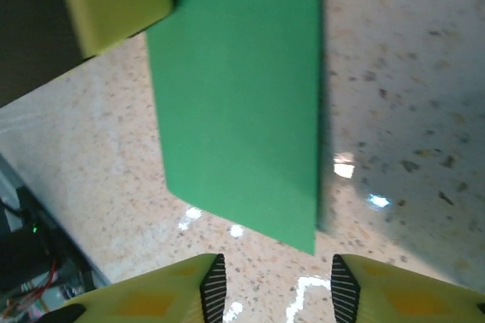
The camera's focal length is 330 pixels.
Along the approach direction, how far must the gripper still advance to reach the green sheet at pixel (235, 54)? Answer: 2.1 in
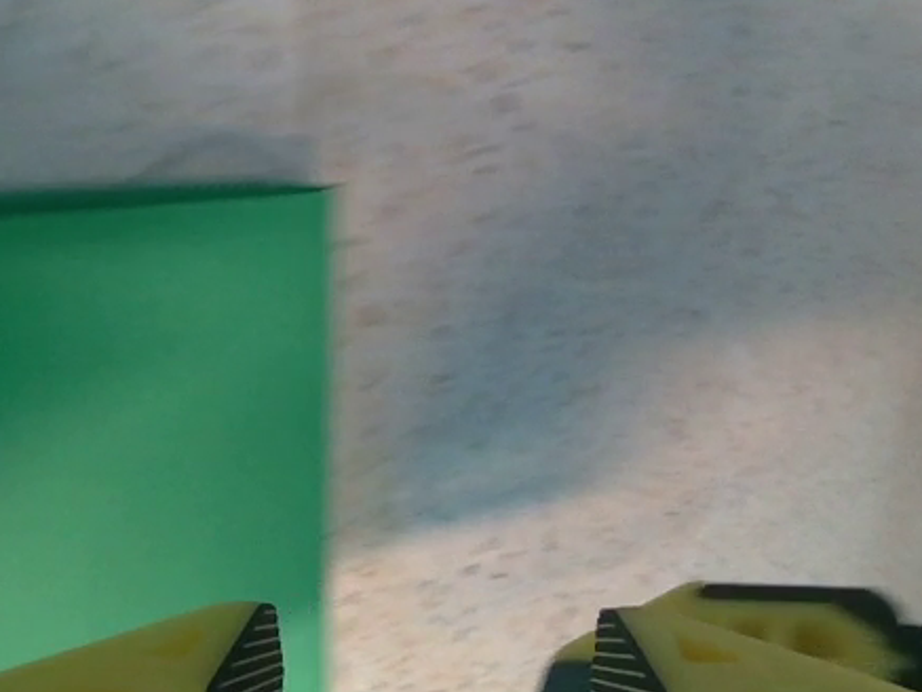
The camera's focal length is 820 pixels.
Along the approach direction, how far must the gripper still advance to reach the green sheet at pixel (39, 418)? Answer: 1.4 in
